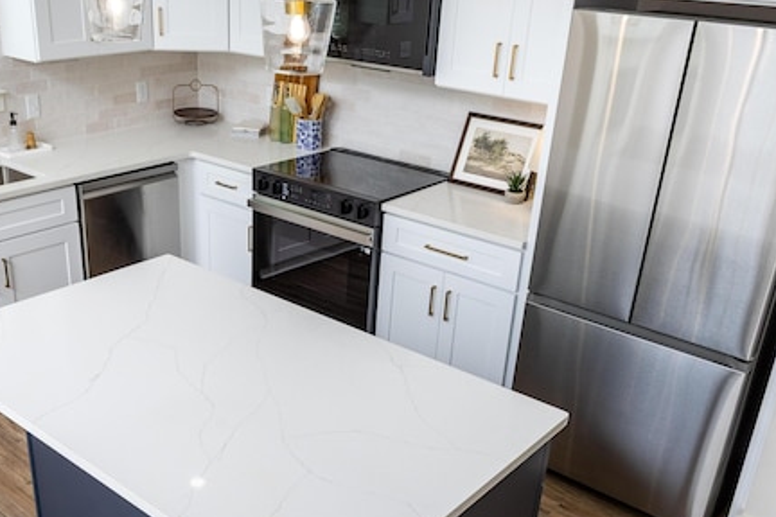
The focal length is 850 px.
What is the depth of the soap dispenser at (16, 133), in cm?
405.1
